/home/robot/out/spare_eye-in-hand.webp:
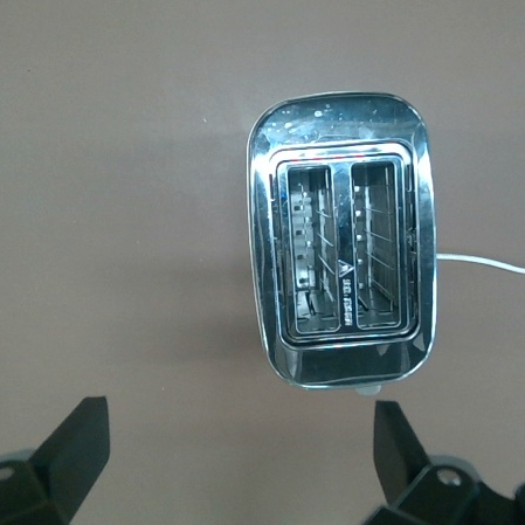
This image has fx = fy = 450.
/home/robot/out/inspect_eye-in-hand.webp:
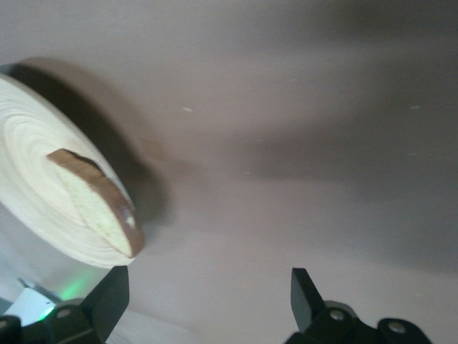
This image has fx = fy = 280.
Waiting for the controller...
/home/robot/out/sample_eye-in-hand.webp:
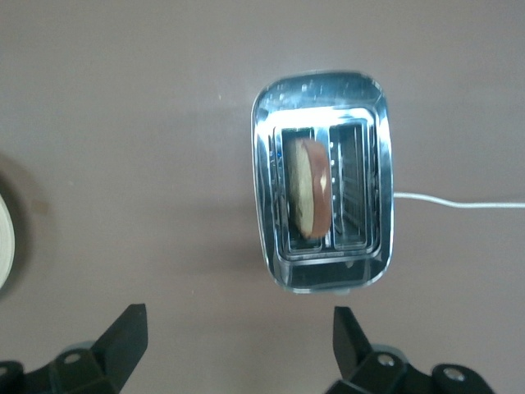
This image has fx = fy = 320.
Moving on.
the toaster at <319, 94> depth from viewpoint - 343 millimetres
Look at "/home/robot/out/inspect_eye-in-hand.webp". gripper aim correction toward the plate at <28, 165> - left: 272 millimetres, up: 44 millimetres
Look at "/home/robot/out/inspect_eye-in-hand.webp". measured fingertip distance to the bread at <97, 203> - 180 millimetres
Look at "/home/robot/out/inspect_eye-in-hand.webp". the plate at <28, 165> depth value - 387 millimetres
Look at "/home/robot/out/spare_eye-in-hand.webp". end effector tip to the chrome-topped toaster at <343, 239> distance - 231 millimetres
